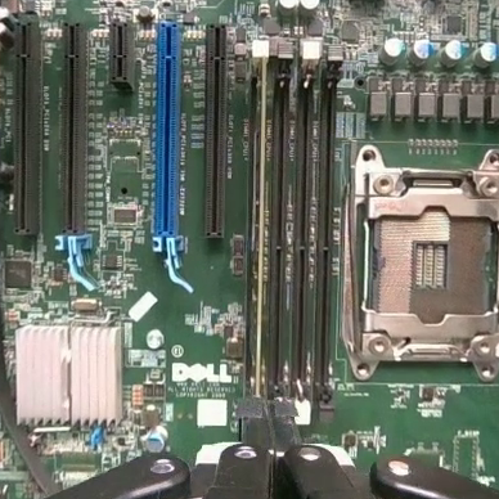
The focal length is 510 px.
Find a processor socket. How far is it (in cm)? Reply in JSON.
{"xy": [428, 265], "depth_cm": 22.4}
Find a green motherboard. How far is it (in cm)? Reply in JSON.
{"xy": [314, 86], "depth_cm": 21.9}
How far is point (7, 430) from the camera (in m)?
0.223
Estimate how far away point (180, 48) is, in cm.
21.9
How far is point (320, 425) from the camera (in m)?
0.228
